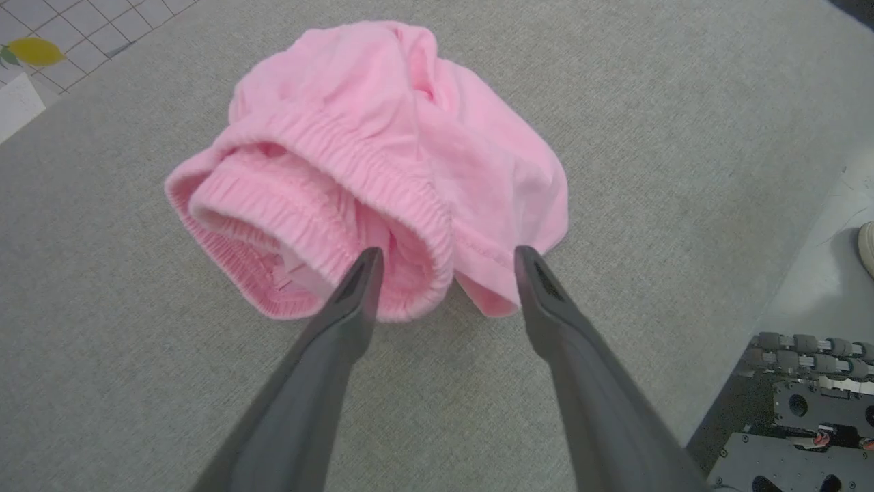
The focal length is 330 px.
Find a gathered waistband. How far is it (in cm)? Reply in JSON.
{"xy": [356, 169], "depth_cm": 10.0}
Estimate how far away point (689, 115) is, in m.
0.231
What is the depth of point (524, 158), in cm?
16.4
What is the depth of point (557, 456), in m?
0.176
